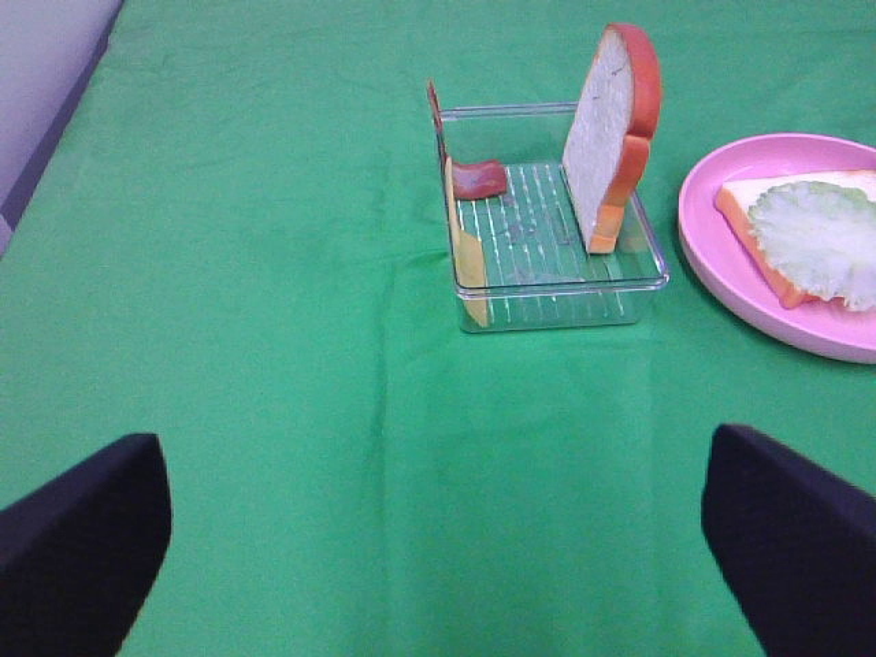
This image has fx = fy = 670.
| offset from gripper axis to the bread slice at (607, 151) (cm; use signs: + is right and down) | (11.8, -0.5) |
| the plate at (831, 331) z-depth (cm) | 43.6 |
| lateral correction for the plate (cm; positive means right) | 25.7 |
| forward reach from the jaw tips to the bread slice at (607, 151) (cm) | 34.6 |
